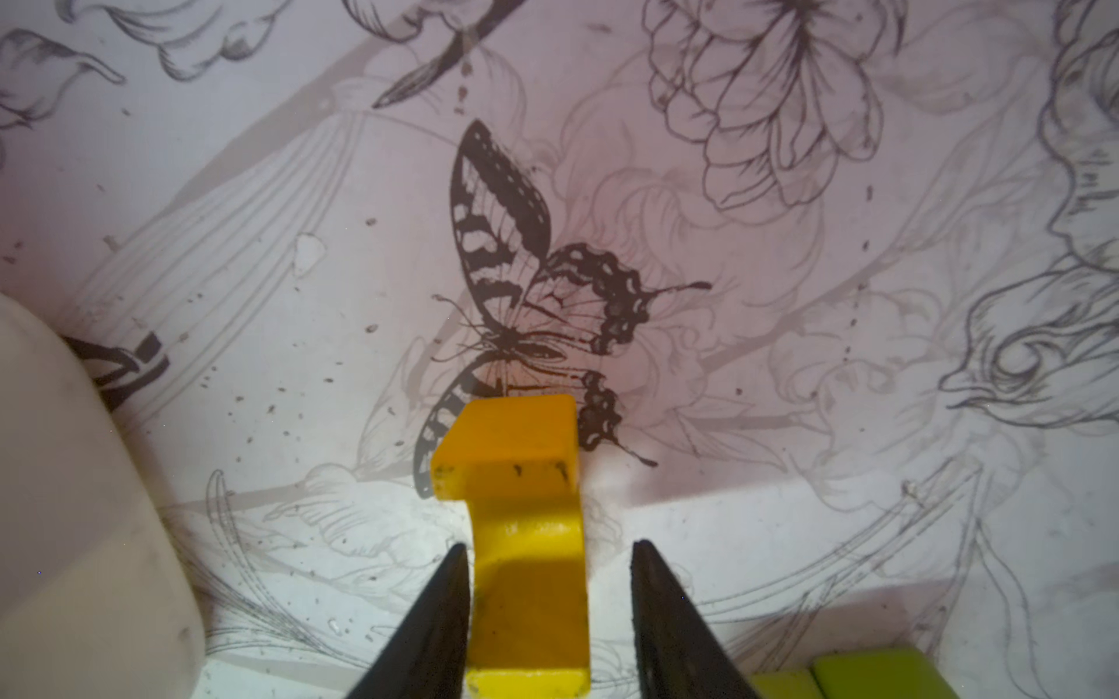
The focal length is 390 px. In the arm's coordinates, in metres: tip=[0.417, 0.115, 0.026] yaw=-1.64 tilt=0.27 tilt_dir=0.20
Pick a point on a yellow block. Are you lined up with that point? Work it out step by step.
Yellow block: at (520, 484)
Where the gripper would land: (551, 567)
Error right in the image ≈ -0.006 m
Error up in the image ≈ 0.028 m
Image right, in the arm's axes = (cos(yaw), sin(yaw)) = (cos(-1.64), sin(-1.64)) = (-0.069, -0.998)
Image up, in the arm's axes = (-sin(yaw), cos(yaw)) = (0.998, -0.069)
Move = error right × image right + error up × image up = -0.006 × (-0.069, -0.998) + 0.028 × (0.998, -0.069) = (0.028, 0.004) m
Target = tip + move = (0.417, 0.115) + (0.028, 0.004) = (0.445, 0.119) m
Length of the move = √(0.028² + 0.004²) = 0.028 m
Lined up (within 0.02 m)? 0.028 ≥ 0.02, so no
